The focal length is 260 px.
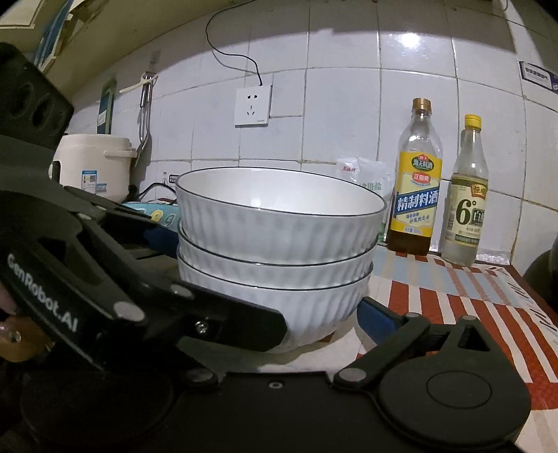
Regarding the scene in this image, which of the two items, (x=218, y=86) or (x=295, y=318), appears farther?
(x=218, y=86)

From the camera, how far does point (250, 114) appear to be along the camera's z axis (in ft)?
1.722

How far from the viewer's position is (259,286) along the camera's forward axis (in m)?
0.098

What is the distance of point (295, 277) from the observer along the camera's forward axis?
0.318 ft

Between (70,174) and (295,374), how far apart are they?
2.435ft

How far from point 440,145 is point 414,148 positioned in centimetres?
5.3

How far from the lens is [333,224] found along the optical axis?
3.60 inches

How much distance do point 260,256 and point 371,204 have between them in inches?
3.18

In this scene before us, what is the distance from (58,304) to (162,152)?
0.752m

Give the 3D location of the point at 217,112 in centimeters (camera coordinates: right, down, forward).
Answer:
(-14.0, -31.5, 57.0)

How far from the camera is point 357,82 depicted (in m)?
0.413

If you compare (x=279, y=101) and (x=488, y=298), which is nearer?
(x=488, y=298)

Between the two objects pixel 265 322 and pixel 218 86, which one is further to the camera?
pixel 218 86

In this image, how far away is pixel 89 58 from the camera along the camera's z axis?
640mm

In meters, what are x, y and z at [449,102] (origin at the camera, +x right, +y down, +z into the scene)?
(0.317, -0.253, 0.342)

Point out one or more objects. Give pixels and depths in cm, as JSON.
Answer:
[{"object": "bowls", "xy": [276, 244], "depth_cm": 9.2}]

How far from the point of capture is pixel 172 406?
0.045 meters

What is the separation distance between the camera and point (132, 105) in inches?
28.26
